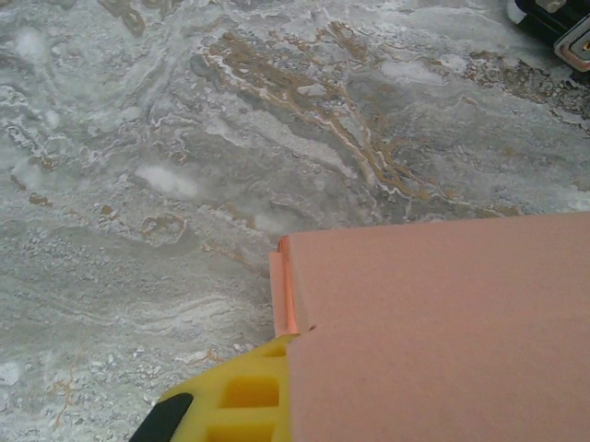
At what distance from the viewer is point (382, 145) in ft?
0.684

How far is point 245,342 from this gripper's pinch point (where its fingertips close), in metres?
0.093

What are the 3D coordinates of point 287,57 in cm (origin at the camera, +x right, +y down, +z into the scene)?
(-0.7, -9.8, 21.4)

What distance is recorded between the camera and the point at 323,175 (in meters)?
0.201

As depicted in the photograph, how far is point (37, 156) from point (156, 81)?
0.073 meters

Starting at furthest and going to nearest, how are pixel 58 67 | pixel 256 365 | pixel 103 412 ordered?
pixel 58 67
pixel 103 412
pixel 256 365

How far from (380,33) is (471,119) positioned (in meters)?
0.078

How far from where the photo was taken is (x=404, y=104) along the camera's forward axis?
0.216 meters

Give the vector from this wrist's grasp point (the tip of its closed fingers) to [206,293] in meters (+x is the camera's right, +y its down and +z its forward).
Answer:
(-0.048, 0.001, 0.088)

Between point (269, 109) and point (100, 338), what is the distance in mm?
147

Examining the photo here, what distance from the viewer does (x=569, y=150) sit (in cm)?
22.1

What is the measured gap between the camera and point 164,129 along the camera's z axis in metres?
0.197

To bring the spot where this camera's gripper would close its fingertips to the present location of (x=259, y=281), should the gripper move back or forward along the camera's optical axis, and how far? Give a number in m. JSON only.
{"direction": "forward", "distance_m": 0.092}

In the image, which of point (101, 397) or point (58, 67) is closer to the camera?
point (101, 397)

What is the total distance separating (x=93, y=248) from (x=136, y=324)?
4.4cm

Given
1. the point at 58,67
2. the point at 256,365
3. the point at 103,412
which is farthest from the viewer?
the point at 58,67

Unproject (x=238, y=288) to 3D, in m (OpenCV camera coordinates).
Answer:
(-0.031, 0.034, 0.183)

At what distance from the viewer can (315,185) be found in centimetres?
19.9

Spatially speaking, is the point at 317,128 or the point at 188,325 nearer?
the point at 188,325

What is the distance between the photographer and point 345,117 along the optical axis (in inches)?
8.26

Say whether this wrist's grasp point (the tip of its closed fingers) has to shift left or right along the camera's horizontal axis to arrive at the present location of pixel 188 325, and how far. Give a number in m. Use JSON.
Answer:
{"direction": "left", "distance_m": 0.056}

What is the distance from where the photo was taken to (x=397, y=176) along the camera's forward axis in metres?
0.205

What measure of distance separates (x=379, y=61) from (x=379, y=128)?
45 millimetres

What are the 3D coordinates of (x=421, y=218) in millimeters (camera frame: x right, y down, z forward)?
(68, -2, 202)

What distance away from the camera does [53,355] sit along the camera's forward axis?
0.167m

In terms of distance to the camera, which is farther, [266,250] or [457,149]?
[457,149]

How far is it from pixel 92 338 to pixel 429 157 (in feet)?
0.659
